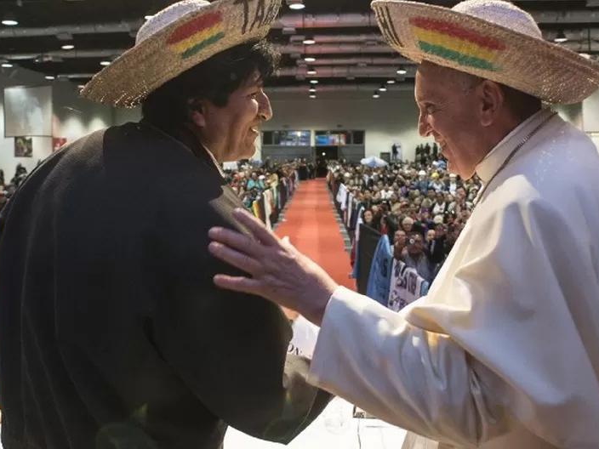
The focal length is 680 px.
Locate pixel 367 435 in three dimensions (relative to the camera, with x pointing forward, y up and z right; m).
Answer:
(2.31, -0.72, 0.23)

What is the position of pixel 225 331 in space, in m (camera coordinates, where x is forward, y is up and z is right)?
(1.13, -0.18, -0.12)

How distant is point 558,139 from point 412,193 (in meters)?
15.4

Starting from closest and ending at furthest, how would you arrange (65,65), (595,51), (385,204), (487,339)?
(487,339), (385,204), (595,51), (65,65)

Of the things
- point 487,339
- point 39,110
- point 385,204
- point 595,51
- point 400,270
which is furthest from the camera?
point 595,51

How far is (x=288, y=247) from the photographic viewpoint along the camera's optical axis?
126 centimetres

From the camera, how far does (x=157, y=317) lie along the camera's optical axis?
114cm

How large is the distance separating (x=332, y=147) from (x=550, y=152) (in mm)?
42693

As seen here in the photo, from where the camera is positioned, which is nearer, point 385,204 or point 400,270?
point 400,270

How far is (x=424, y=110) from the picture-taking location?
163 cm

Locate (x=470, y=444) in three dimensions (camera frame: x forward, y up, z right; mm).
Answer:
(1268, -414, 321)

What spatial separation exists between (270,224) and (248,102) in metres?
14.9

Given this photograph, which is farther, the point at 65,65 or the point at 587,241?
the point at 65,65

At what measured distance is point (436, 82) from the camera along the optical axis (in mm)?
1553

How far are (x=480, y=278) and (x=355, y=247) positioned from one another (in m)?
9.70

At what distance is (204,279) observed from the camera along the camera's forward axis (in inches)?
44.4

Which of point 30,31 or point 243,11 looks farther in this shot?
point 30,31

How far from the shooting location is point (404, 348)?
1.24 metres

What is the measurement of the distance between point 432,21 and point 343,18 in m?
17.0

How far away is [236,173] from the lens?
82.7 feet

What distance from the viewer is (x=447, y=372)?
1.21 m

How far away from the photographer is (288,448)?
7.38 feet

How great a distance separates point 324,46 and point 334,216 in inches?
242
